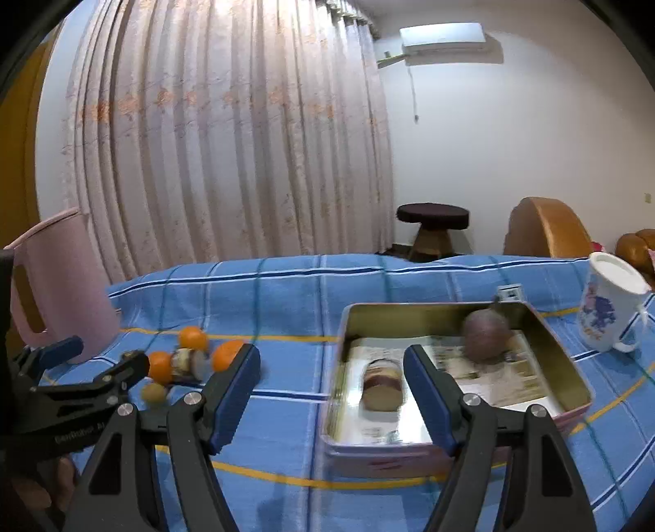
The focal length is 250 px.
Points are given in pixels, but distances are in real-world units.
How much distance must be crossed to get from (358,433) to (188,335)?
8.02 inches

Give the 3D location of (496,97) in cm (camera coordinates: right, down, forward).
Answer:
(147.7, -164.0, 139.6)

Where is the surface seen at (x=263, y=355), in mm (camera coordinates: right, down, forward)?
(-70, 78, 251)

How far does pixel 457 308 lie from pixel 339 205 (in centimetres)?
162.7

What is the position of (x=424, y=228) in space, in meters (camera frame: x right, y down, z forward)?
(0.755, -0.424, 1.878)

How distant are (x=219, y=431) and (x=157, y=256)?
3.308ft

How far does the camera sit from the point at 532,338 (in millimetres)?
195

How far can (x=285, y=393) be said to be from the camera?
20.5cm

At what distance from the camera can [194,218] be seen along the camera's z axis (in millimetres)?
959

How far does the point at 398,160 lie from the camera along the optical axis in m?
2.21

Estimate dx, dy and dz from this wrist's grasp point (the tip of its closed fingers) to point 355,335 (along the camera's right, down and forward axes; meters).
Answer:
(0.025, 0.020, 0.130)

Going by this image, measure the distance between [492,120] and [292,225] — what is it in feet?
6.57

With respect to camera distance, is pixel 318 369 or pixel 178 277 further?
pixel 178 277

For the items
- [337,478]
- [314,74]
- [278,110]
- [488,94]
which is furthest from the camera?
[488,94]

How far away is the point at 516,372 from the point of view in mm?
182

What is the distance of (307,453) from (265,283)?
0.20 metres

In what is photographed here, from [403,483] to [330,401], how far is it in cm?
7.9

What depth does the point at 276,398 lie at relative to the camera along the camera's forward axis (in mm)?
200

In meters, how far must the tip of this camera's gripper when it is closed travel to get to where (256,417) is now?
0.11

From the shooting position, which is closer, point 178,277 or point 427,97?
point 178,277

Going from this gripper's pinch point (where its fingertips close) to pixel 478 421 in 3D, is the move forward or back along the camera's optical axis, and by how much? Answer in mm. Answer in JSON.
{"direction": "back", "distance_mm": 71}

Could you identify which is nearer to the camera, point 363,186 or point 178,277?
point 178,277

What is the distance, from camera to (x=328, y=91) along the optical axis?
1392 millimetres

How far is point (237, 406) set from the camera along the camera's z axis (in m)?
0.08

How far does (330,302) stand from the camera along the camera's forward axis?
0.28m

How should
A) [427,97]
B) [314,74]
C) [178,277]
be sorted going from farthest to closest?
[427,97], [314,74], [178,277]

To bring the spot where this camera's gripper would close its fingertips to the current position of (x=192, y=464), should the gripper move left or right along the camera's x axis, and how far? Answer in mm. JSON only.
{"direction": "left", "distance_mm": 36}
